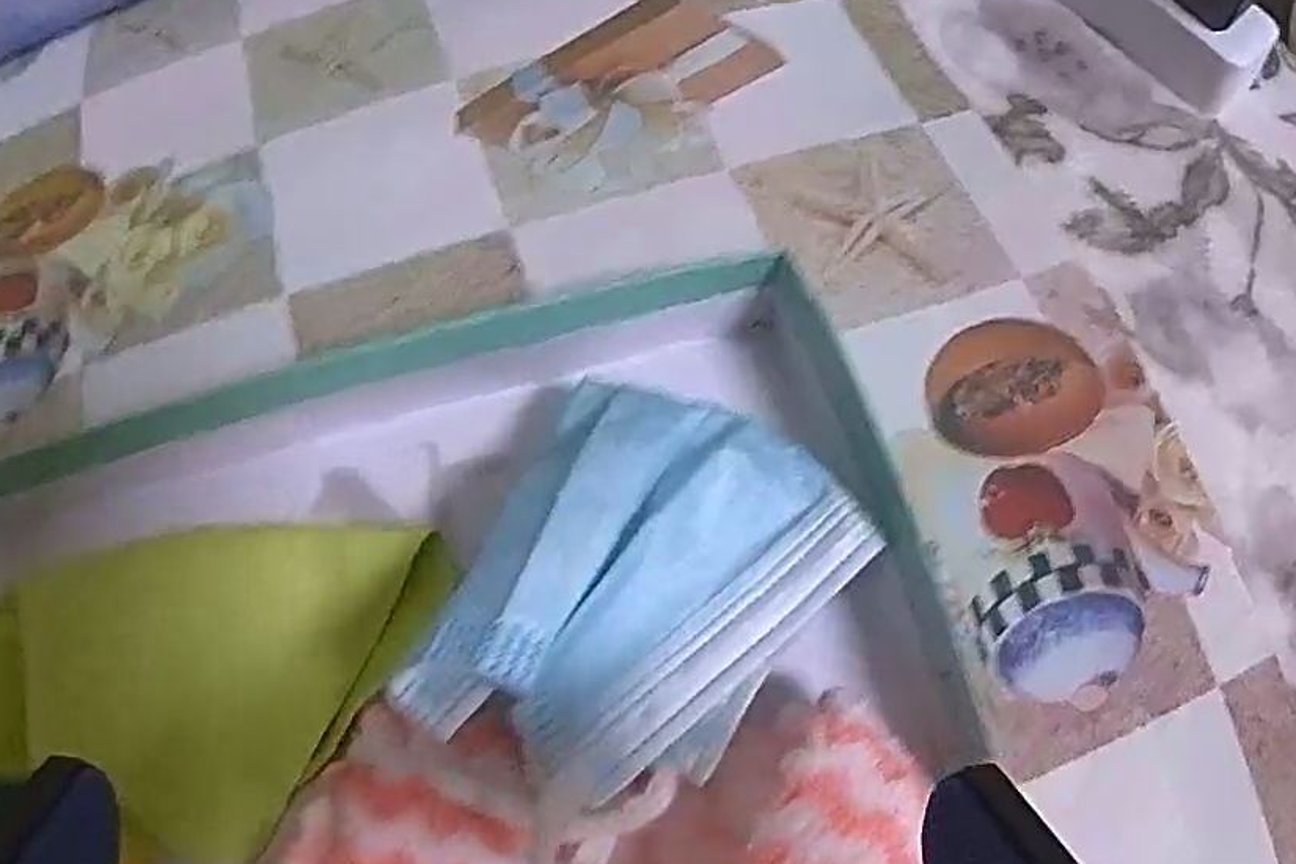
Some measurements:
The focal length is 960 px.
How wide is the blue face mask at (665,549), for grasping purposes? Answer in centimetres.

6.3

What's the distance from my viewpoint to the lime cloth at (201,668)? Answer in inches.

8.3

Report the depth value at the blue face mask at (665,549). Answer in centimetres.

19.3

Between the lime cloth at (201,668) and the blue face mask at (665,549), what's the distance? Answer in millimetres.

107

